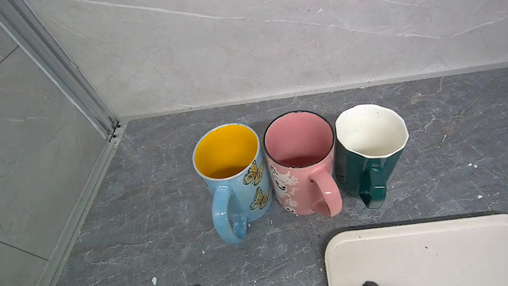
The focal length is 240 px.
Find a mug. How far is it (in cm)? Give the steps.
Position in the image: (226, 157)
Endpoints: (217, 127), (250, 222)
Size in the image = sqrt((250 - 217)^2 + (222 - 127)^2) = 101 px
Actual size: about 13.2 cm
Distance from the camera = focal length * actual size / size in the image = 240 * 13.2 / 101 = 31.4 cm
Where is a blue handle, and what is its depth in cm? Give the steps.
Position in the image: (221, 198)
Endpoints: (223, 186), (233, 244)
Size in the image = sqrt((233 - 223)^2 + (244 - 186)^2) = 59 px
Actual size: about 6.8 cm
Distance from the camera = focal length * actual size / size in the image = 240 * 6.8 / 59 = 27.7 cm
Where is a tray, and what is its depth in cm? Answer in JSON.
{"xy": [476, 277], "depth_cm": 28.7}
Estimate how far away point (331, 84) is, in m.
0.549
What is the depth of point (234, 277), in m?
0.322
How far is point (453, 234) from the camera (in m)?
0.318
